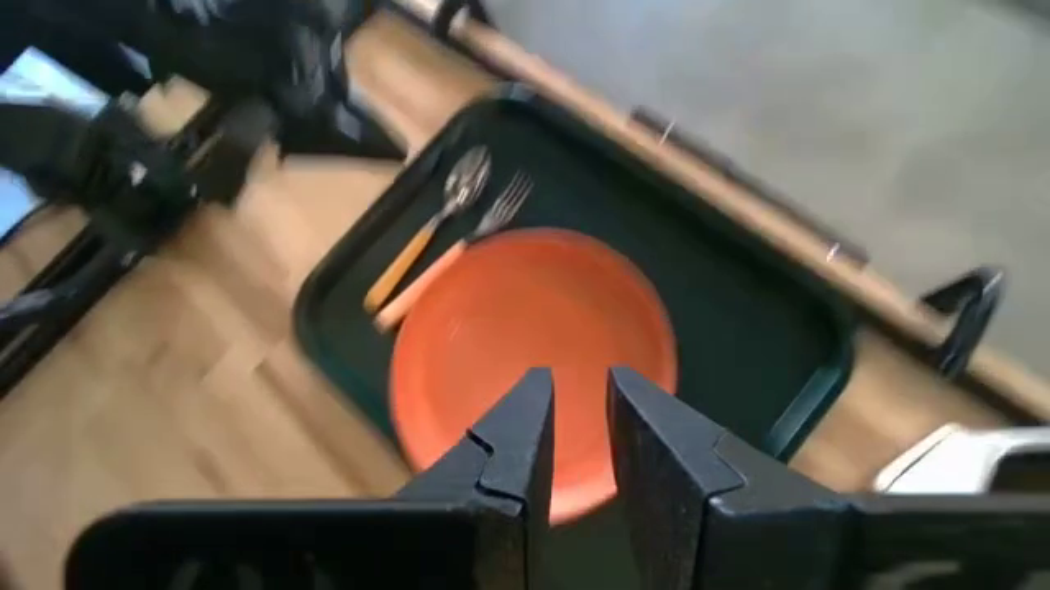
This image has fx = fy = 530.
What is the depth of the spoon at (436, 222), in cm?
55.3
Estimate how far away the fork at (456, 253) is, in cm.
53.7
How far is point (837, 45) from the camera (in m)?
1.471
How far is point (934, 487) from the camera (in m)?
0.349
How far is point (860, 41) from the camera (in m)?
1.462
